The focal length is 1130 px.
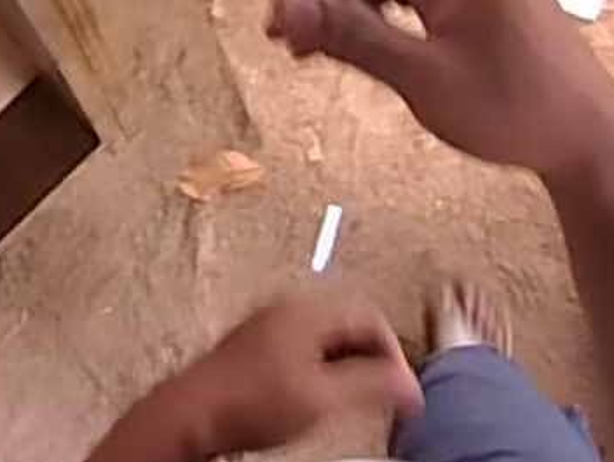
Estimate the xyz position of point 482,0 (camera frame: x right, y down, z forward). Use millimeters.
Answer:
(65, -86, 417)

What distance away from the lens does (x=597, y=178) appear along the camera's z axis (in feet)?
1.393

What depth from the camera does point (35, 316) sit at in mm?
1503

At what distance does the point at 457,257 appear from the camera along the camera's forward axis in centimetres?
152.8

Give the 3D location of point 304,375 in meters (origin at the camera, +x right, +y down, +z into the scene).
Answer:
(-0.002, 0.076, 0.599)

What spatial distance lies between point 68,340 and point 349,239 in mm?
401

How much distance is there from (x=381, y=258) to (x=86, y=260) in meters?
0.399

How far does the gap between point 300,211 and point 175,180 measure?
0.177 m

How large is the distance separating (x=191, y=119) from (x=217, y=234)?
0.168 m

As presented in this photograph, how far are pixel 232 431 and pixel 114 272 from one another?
0.970 metres

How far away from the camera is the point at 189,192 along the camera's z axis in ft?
5.052

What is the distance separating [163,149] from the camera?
155.2cm

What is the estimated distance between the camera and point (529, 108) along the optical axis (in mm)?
418

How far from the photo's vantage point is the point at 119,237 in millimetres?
1526

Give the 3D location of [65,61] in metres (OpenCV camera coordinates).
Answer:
(-0.126, -0.088, 0.580)

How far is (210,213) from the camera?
1.538 meters

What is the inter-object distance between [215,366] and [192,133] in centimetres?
99.8

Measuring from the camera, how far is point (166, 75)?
1565 mm
